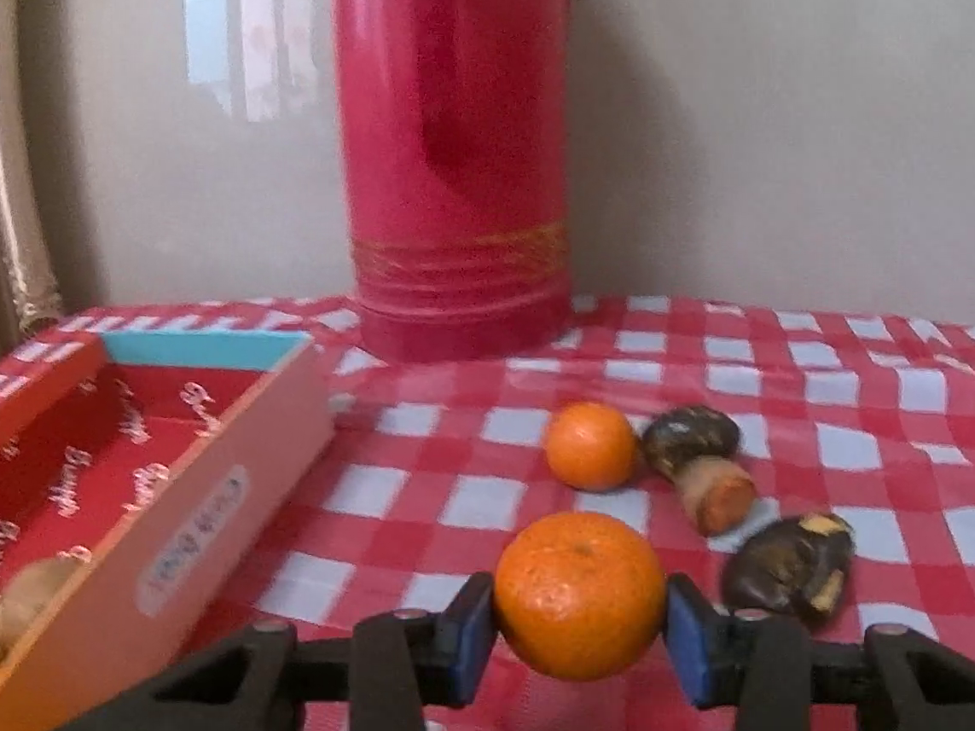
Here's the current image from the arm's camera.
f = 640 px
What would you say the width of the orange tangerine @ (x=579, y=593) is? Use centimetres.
3.4 cm
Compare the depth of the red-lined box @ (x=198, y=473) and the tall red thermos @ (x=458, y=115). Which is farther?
The tall red thermos
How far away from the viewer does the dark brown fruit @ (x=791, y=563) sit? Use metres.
0.206 m
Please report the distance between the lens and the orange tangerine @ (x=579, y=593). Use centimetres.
11.8 cm
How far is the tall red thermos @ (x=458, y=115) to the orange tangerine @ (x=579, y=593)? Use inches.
10.9 in
